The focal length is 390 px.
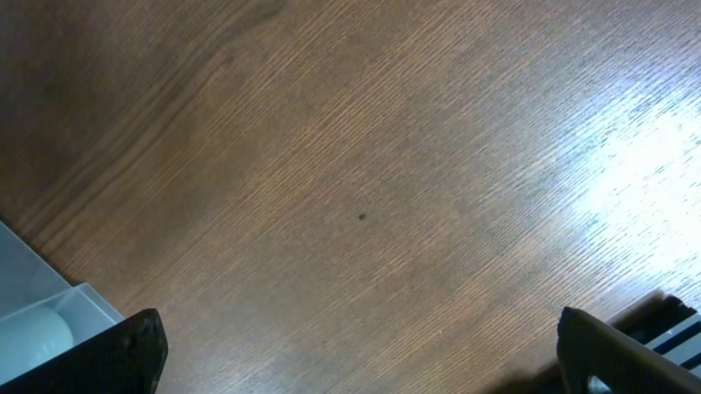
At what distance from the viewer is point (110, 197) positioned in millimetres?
290

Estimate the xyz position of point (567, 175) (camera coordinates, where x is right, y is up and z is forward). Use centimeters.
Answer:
(14.3, 1.4, 25.6)

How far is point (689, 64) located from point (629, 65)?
3.5 centimetres

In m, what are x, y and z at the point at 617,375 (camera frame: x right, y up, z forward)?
(0.048, -0.032, 0.070)

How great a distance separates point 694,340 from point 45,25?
489mm

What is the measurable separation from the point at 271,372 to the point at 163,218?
14.6 cm

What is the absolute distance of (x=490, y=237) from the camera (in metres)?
0.271

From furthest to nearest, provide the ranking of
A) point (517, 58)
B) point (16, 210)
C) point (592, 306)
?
point (16, 210) → point (592, 306) → point (517, 58)

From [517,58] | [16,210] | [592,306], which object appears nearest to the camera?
[517,58]

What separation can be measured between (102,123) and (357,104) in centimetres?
18.3

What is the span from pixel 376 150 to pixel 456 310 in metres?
0.129

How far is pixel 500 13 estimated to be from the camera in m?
0.238

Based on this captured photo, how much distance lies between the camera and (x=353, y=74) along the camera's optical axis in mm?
254

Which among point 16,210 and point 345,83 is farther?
point 16,210

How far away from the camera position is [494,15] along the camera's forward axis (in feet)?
0.781

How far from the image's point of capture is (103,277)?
1.006ft

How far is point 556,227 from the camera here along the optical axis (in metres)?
0.265

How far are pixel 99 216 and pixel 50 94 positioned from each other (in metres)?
0.093

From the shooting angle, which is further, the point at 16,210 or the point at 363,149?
the point at 16,210

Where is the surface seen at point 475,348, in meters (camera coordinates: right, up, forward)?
(0.093, -0.112, 0.291)

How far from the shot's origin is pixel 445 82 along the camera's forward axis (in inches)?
9.85

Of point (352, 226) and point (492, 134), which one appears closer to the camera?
point (492, 134)

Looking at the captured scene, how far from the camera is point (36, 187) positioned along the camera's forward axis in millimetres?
295
